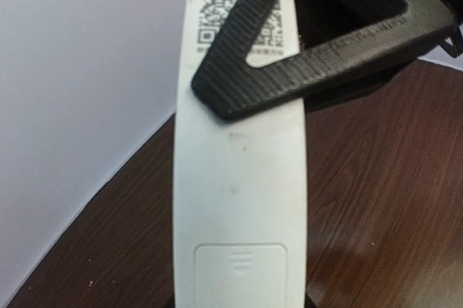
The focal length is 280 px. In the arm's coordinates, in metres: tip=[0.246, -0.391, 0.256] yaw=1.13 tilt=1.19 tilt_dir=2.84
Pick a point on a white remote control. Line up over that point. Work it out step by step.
White remote control: at (237, 199)
Spot straight below the gripper: (239, 300)
Gap right in the picture: about 0.013 m
Gap up in the picture: about 0.016 m
Picture right, in the arm's axes = (cos(yaw), sin(yaw)) = (cos(1.13), sin(1.13)) = (0.427, 0.904)
Picture up, in the arm's axes = (-sin(yaw), cos(yaw)) = (-0.904, 0.427)
Move = gap right * picture right + gap up * picture up = 0.013 * (0.427, 0.904) + 0.016 * (-0.904, 0.427) = (-0.009, 0.019) m
Target = tip + move = (0.246, -0.391) + (-0.009, 0.019) = (0.237, -0.372) m
Length of the move = sqrt((-0.009)^2 + 0.019^2) = 0.021 m
Lined up to begin with (within 0.02 m)? 0.021 >= 0.02, so no
